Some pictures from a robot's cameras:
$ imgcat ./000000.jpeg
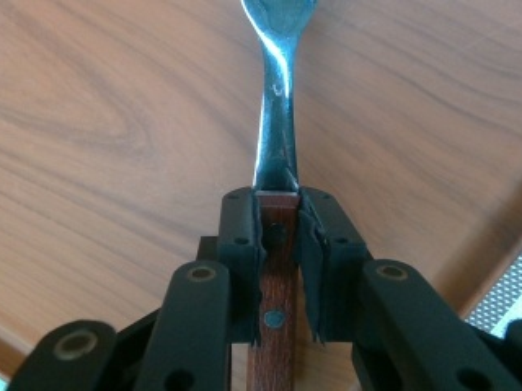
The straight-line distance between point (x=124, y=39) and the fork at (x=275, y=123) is 7.4 cm.
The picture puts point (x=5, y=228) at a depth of 14.6 cm.
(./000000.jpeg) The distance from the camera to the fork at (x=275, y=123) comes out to 9.1 cm.
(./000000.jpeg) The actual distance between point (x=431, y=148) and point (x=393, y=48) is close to 3.4 cm.
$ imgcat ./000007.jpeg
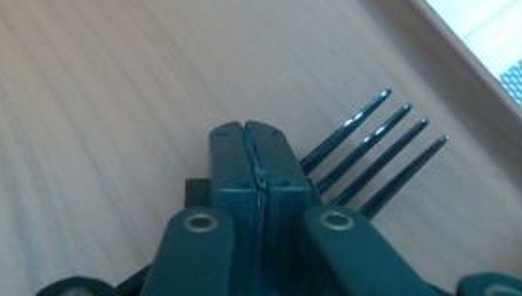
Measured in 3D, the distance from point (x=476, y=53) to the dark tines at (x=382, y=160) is 4.7 cm.
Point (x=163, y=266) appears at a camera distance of 5.9 cm.
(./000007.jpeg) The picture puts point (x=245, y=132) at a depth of 9.6 cm.
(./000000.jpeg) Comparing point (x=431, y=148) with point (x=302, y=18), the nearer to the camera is point (x=302, y=18).
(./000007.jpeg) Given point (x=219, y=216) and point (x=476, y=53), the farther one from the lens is point (x=476, y=53).
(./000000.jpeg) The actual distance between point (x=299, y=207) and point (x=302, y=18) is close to 4.7 cm.
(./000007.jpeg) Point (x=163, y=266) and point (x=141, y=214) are 5.5 cm apart.
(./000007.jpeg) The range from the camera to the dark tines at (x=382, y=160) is 12.1 cm.
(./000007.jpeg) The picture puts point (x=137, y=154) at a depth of 11.3 cm.
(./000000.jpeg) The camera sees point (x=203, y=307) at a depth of 6.1 cm.
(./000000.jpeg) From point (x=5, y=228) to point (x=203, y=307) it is 13.1 cm.
